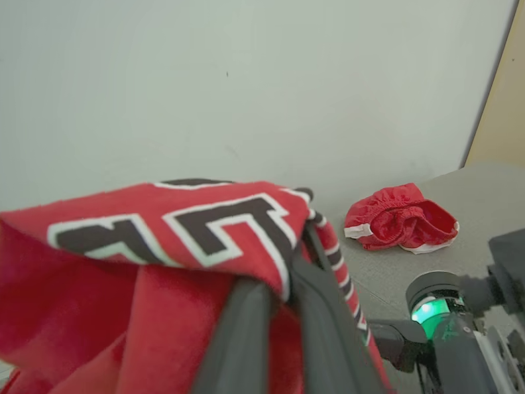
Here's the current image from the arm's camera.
Prompt: How long is the red shorts @ (x=400, y=218) physically (cm)?
Response: 18.2 centimeters.

Prompt: Camera distance of the grey seat @ (x=513, y=194) (cm)?
Response: 78.1 centimeters.

